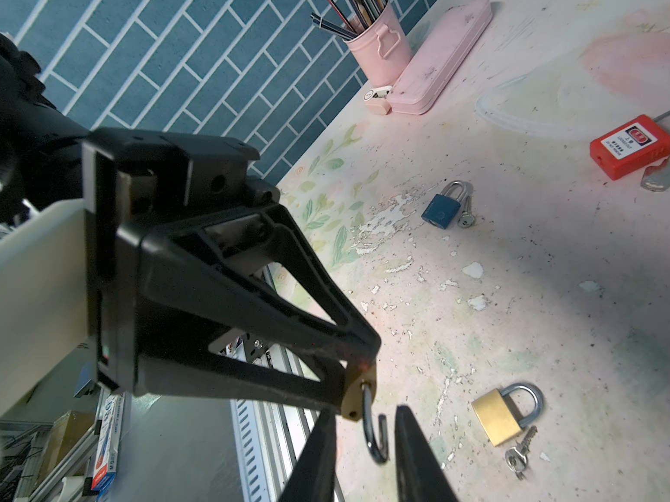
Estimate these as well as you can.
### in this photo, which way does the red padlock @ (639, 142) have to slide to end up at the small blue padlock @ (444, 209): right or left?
Left.

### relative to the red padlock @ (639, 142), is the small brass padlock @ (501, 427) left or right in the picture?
Left.

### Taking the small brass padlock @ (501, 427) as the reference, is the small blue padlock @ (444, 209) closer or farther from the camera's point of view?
Farther.

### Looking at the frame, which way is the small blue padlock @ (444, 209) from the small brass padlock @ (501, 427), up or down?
Up.

